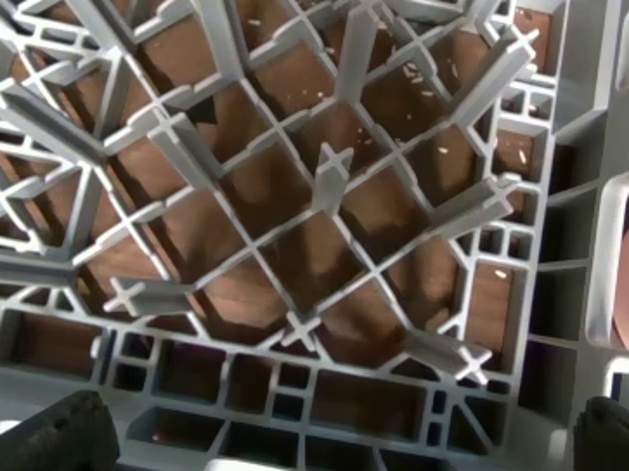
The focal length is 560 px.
the point at (234, 186) z-depth: 10in
excess range of the point at (434, 63) relative to the point at (586, 272): 2in
closer to viewer the point at (213, 83) vs the point at (186, 141): the point at (186, 141)
the point at (404, 106) camera distance: 11in
depth at the point at (461, 123): 10in
the point at (186, 141) to the point at (434, 63) dist: 5in
